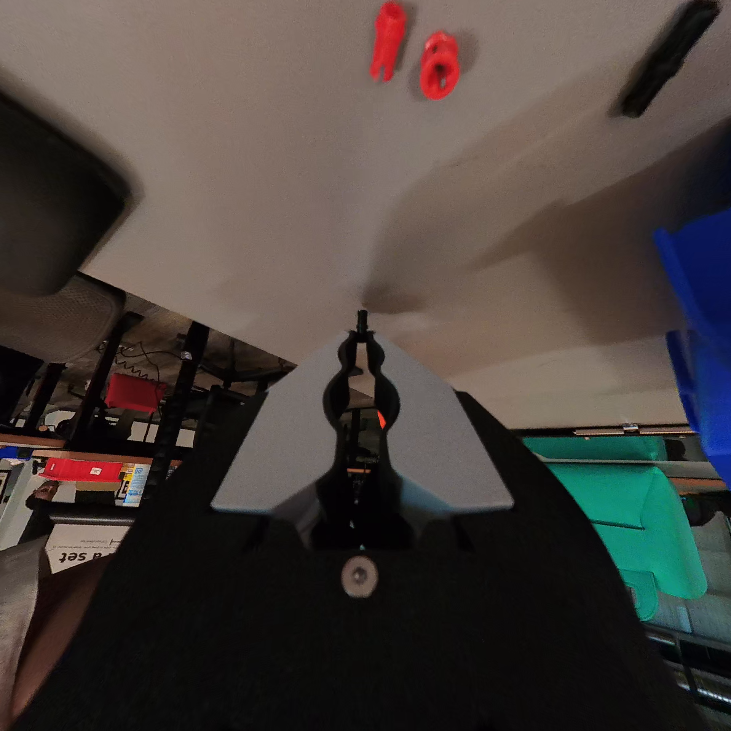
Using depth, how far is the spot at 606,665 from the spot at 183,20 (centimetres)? Approximately 12.9 centimetres
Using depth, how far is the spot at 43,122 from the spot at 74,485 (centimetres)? Approximately 235.4 centimetres
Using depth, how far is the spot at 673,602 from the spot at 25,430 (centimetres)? Approximately 823.5 centimetres
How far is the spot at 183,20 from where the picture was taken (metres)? Approximately 0.060 metres
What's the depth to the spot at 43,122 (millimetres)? Approximately 80 millimetres
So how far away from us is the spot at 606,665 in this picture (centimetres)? Approximately 4.1 centimetres
